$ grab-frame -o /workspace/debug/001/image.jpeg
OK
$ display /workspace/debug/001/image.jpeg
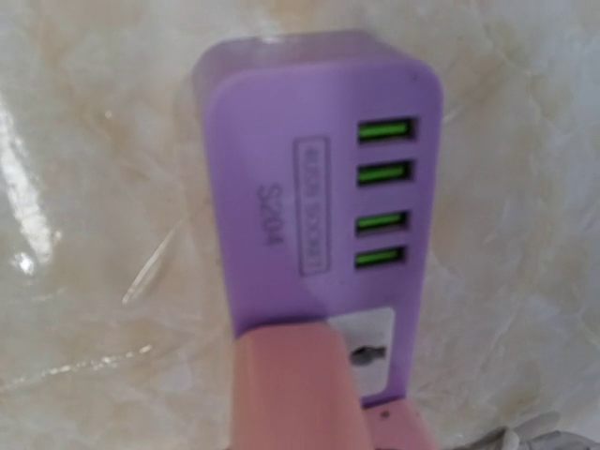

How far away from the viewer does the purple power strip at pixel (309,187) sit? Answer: approximately 9.1 centimetres
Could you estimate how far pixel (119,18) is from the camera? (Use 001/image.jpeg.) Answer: approximately 9.7 centimetres
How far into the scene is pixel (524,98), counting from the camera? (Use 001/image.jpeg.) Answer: approximately 13.2 centimetres
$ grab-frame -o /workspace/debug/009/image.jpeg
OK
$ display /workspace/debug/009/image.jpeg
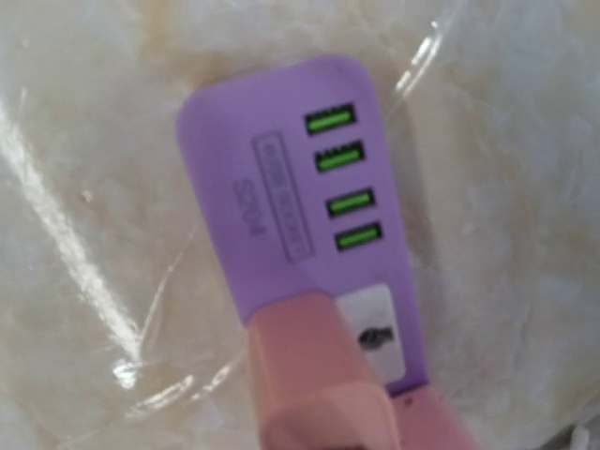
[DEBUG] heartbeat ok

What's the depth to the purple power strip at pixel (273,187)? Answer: approximately 11.4 centimetres
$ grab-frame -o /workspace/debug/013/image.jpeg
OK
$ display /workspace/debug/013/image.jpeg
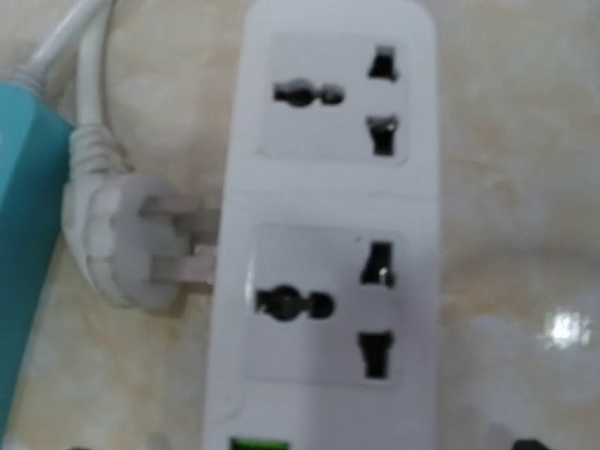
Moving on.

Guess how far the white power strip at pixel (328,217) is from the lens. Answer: approximately 10.4 centimetres
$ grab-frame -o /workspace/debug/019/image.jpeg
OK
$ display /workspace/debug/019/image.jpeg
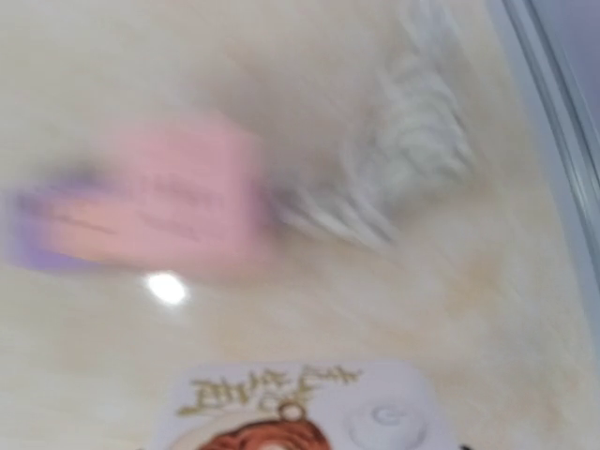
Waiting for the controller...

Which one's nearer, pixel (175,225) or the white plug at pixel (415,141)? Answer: pixel (175,225)
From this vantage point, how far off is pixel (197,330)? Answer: approximately 29.0 centimetres
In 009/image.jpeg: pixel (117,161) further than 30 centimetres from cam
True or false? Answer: false
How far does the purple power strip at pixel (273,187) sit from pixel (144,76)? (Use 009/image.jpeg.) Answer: approximately 5.2 centimetres
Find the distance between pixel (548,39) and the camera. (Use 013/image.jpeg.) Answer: approximately 14.5 centimetres
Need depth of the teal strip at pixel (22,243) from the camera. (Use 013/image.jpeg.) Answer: approximately 11.9 centimetres
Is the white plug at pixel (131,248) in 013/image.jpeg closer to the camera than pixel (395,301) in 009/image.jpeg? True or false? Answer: true
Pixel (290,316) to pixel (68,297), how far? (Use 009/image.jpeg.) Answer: approximately 7.8 centimetres
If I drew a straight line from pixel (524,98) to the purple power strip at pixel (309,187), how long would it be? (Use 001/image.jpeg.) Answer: approximately 8.3 centimetres
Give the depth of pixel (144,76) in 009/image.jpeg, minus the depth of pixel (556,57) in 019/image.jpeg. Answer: -18.0 centimetres
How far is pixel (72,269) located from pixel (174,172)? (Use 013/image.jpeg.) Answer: approximately 4.2 centimetres
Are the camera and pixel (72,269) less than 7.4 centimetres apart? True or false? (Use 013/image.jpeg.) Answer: false
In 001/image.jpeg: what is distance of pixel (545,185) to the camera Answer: approximately 15.2 centimetres
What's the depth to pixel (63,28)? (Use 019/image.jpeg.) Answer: approximately 32.7 centimetres
